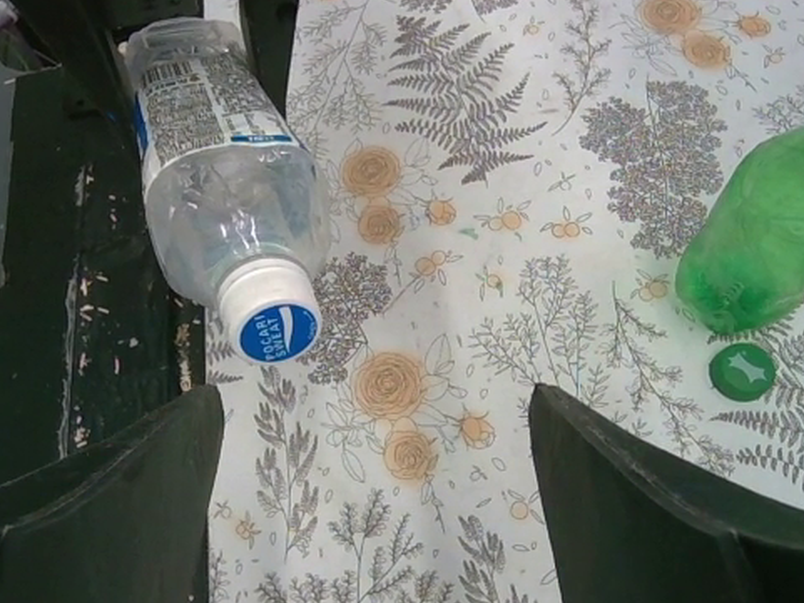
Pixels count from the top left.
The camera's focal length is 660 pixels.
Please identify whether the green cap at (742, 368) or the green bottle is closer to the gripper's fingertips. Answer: green bottle
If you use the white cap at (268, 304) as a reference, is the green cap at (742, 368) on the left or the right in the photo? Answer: right
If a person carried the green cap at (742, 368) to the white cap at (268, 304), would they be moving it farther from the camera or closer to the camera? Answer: closer
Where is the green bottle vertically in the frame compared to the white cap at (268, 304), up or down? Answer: up
